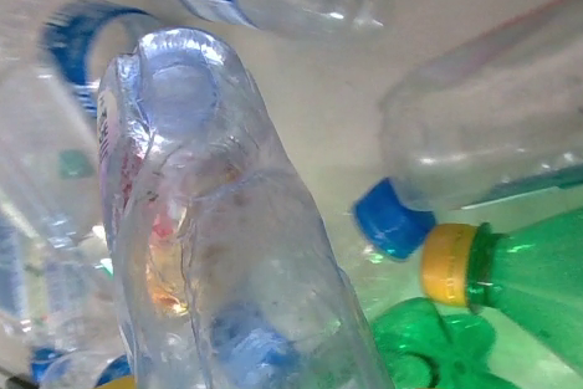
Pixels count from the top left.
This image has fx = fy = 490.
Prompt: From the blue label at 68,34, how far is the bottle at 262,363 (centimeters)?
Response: roughly 22.3 centimeters

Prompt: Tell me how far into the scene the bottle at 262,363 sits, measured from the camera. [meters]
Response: roughly 0.082 meters

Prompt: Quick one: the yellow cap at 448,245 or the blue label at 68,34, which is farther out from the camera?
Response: the blue label

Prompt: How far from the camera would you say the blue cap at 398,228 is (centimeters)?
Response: roughly 18.2 centimeters

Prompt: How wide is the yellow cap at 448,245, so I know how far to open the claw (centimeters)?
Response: roughly 1.5 centimeters

